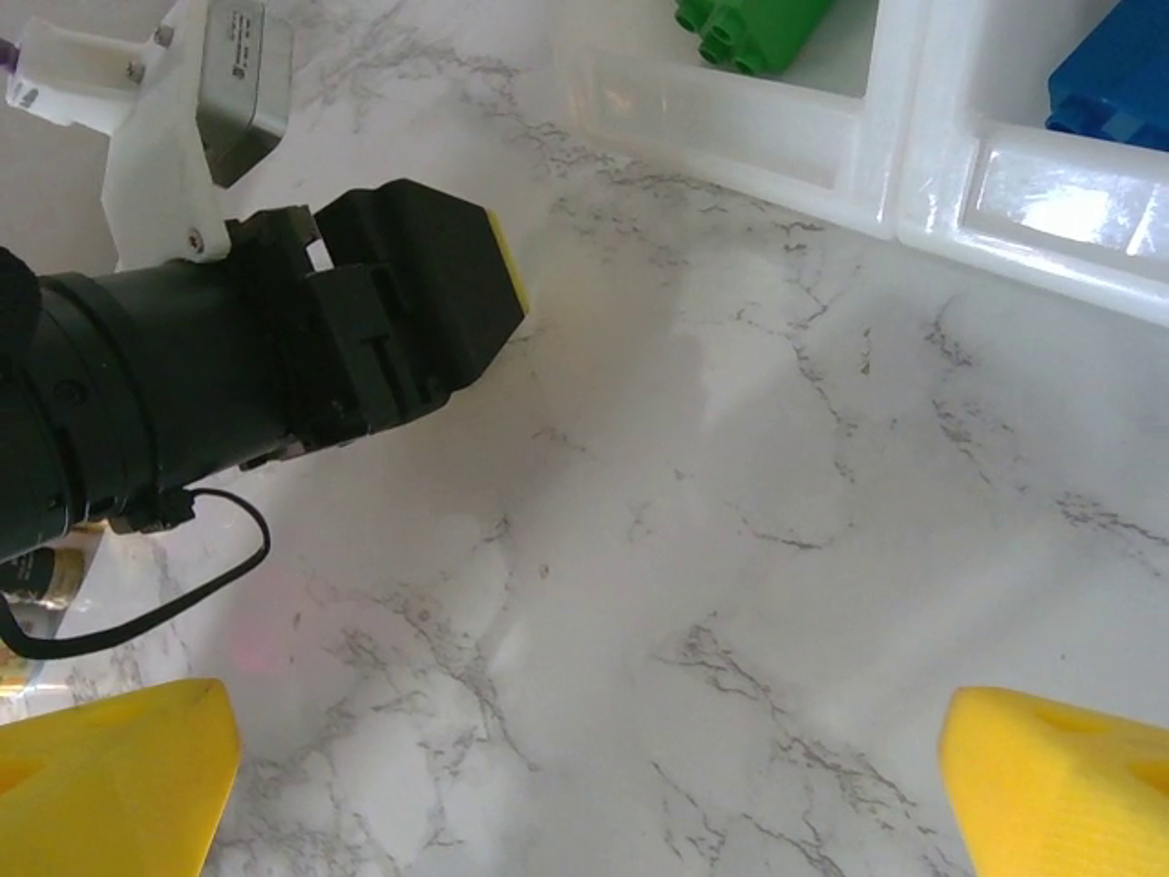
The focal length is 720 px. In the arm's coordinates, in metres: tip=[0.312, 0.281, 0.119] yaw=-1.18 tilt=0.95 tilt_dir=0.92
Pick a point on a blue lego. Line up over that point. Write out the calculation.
Blue lego: pixel (1109, 90)
Spot straight below the gripper: (842, 715)
Error right in the picture ~ 0.078 m
Error up in the picture ~ 0.115 m
Picture right, in the arm's axes = (cos(yaw), sin(yaw)) = (cos(-1.18), sin(-1.18)) = (0.381, -0.925)
Picture up, in the arm's axes = (-sin(yaw), cos(yaw)) = (0.925, 0.381)
Move = error right * picture right + error up * picture up = 0.078 * (0.381, -0.925) + 0.115 * (0.925, 0.381) = (0.136, -0.028) m
Goal = tip + move = (0.312, 0.281) + (0.136, -0.028) = (0.448, 0.253) m
Length of the move = sqrt(0.136**2 + (-0.028)**2) = 0.139 m
Lined up before moving (within 0.02 m)? 0.139 >= 0.02, so no
